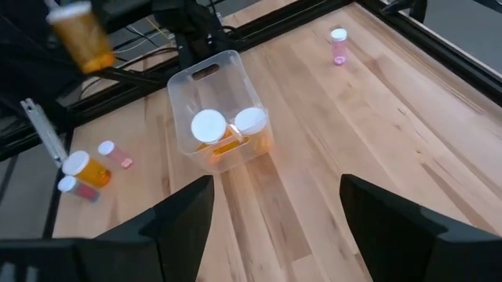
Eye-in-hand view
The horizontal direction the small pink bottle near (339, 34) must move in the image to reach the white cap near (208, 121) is left.
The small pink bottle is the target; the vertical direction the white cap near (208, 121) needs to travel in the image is up.
